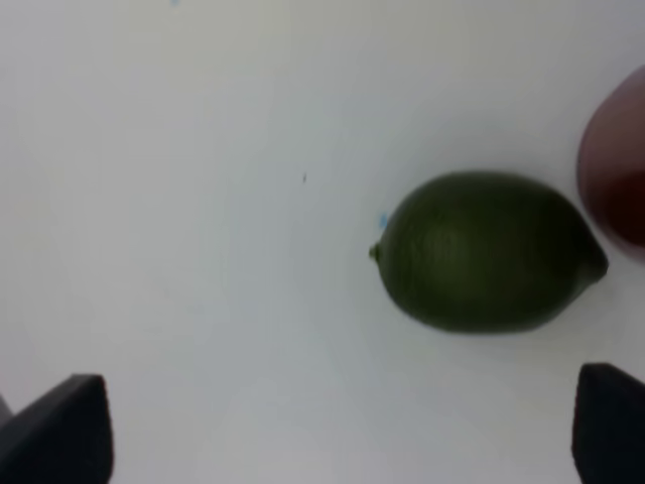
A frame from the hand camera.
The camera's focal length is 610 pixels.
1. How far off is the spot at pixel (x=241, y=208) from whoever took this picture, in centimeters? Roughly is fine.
26
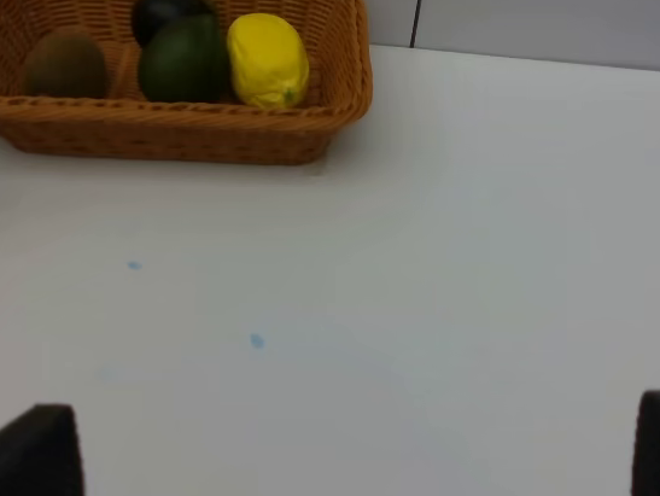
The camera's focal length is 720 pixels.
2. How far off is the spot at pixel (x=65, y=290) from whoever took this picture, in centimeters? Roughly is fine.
47
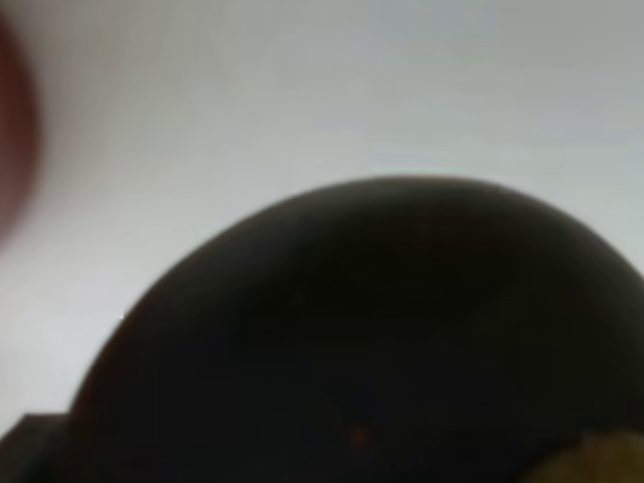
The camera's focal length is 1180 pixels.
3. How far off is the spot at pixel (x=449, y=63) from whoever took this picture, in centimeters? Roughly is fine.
20
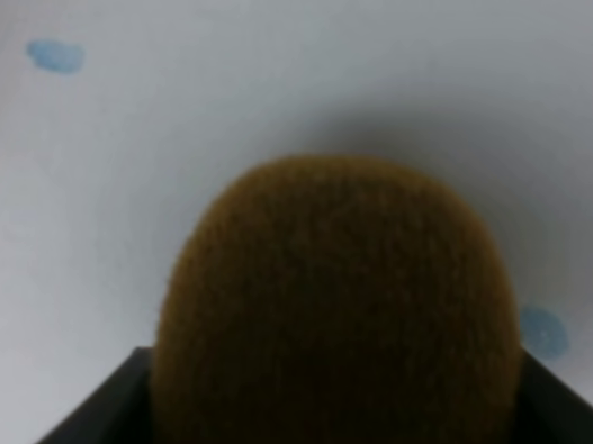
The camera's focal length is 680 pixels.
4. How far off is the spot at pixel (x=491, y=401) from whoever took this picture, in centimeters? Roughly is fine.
9
